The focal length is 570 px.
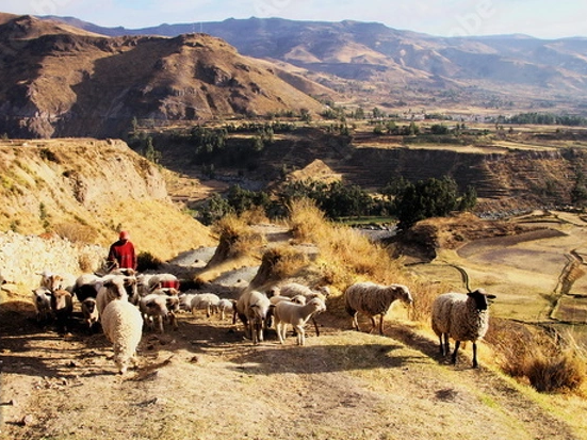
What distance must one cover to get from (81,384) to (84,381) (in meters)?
0.12

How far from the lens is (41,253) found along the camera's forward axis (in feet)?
54.6

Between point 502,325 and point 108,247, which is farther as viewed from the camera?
point 108,247

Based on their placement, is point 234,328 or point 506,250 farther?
point 506,250

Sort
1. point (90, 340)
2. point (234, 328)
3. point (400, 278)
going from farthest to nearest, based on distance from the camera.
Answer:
point (400, 278), point (234, 328), point (90, 340)

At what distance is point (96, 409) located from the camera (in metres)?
7.33

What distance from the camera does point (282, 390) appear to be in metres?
8.83

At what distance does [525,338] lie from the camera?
1328 centimetres

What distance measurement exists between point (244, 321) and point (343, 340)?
2.24 metres

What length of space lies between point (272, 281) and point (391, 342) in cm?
688

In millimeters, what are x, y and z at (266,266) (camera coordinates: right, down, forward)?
(-872, 1537, 18684)

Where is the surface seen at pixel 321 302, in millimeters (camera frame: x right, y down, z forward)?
(531, 1571, 10900)

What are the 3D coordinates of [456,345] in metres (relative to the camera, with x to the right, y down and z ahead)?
(3.05, 2.35, 10.63)

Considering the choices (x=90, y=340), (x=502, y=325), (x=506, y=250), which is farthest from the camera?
(x=506, y=250)

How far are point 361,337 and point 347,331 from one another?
0.67m

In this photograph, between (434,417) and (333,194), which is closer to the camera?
(434,417)

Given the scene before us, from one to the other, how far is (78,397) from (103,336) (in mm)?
3574

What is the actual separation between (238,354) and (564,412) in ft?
18.5

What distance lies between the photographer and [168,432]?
22.0 ft

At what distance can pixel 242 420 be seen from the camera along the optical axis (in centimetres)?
724

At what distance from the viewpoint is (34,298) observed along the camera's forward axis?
11.5 m

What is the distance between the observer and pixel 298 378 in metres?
9.42

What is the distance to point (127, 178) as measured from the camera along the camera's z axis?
132 feet
